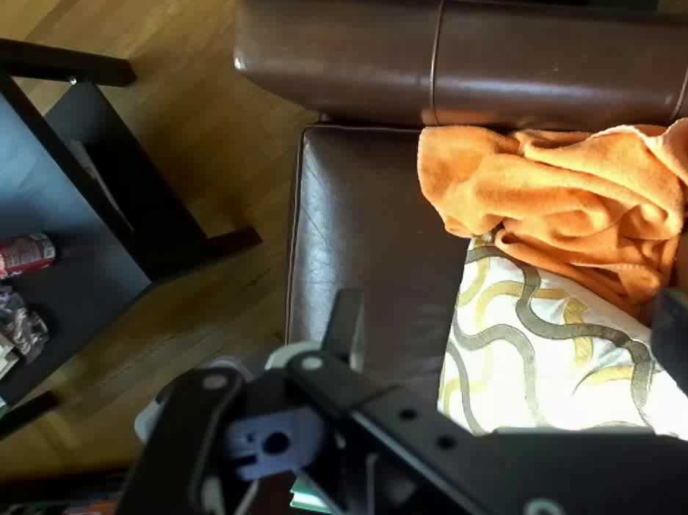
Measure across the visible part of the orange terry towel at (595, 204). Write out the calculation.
Real span ≈ 20.2 cm
Endpoints: (592, 134), (601, 295)
Apparent span = √((601 - 592)² + (295 - 134)²) = 161 px
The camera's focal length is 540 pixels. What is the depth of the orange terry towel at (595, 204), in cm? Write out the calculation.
Depth = focal length × real span / apparent span = 540 × 20.2 / 161 = 67.8 cm
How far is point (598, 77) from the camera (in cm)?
58.6
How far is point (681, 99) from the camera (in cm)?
57.6
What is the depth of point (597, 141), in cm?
62.3
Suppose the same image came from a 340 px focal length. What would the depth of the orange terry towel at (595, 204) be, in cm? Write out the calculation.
Depth = focal length × real span / apparent span = 340 × 20.2 / 161 = 42.7 cm
